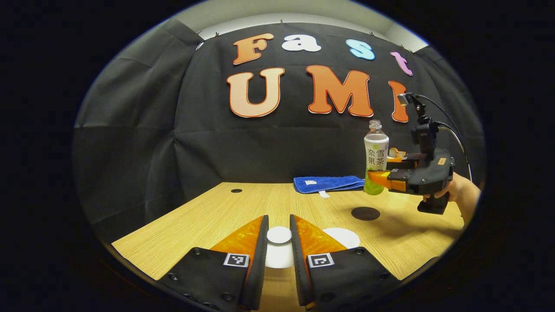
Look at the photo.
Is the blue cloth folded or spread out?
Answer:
The blue cloth is folded.
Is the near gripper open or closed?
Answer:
The near gripper is open, with a gap between its fingers.
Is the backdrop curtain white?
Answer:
No, the backdrop curtain is black.
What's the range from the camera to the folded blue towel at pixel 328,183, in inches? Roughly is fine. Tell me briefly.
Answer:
Somewhere near 25 in.
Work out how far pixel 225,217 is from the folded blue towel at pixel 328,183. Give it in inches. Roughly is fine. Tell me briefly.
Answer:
It comes to 19 in.
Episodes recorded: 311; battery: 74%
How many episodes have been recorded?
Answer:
311 episodes
